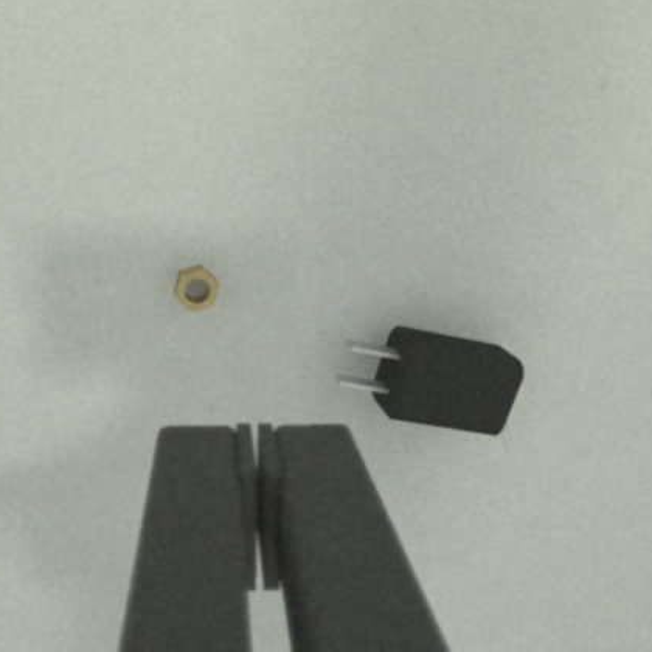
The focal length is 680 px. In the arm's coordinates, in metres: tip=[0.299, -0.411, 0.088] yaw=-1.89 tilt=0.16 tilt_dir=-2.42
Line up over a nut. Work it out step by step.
Nut: at (201, 300)
Going straight down, the gripper lands at: (179, 260)
Error right in the image: about 0.006 m
Error up in the image: about -0.013 m
Image right, in the arm's axes = (cos(yaw), sin(yaw)) = (cos(-1.89), sin(-1.89)) = (-0.314, -0.949)
Image up, in the arm's axes = (-sin(yaw), cos(yaw)) = (0.949, -0.314)
Move = error right * image right + error up * image up = 0.006 * (-0.314, -0.949) + (-0.013) * (0.949, -0.314) = (-0.014, -0.002) m
Target = tip + move = (0.299, -0.411) + (-0.014, -0.002) = (0.285, -0.413) m
Distance to move = sqrt((-0.014)^2 + (-0.002)^2) = 0.014 m
Lined up to begin with (within 0.02 m)? 0.014 < 0.02, so yes
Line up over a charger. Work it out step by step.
Charger: at (441, 381)
Going straight down, the gripper lands at: (179, 260)
Error right in the image: about 0.083 m
Error up in the image: about -0.038 m
Image right, in the arm's axes = (cos(yaw), sin(yaw)) = (cos(-1.89), sin(-1.89)) = (-0.314, -0.949)
Image up, in the arm's axes = (-sin(yaw), cos(yaw)) = (0.949, -0.314)
Move = error right * image right + error up * image up = 0.083 * (-0.314, -0.949) + (-0.038) * (0.949, -0.314) = (-0.062, -0.067) m
Target = tip + move = (0.299, -0.411) + (-0.062, -0.067) = (0.237, -0.478) m
Distance to move = sqrt((-0.062)^2 + (-0.067)^2) = 0.091 m
Lined up to begin with (within 0.02 m)? 0.091 >= 0.02, so no
